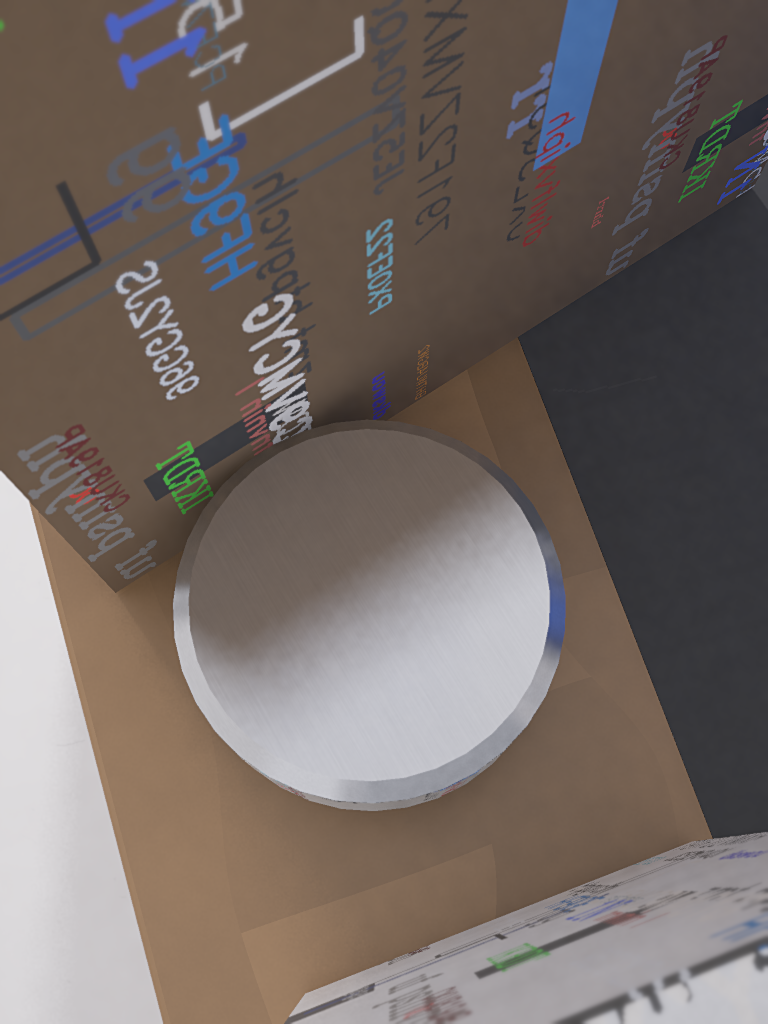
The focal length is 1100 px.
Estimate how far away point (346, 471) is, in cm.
24.3
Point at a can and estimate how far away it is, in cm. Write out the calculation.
Position in the image: (369, 613)
Opposite edges: (226, 481), (512, 741)
Span in the image = √((512 − 226)² + (741 − 481)²) = 387 px
Real span ≈ 8.4 cm
Distance = focal length × real span / span in the image = 1100 × 8.4 / 387 = 23.9 cm
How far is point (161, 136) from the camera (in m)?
0.143
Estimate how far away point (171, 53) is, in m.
0.132
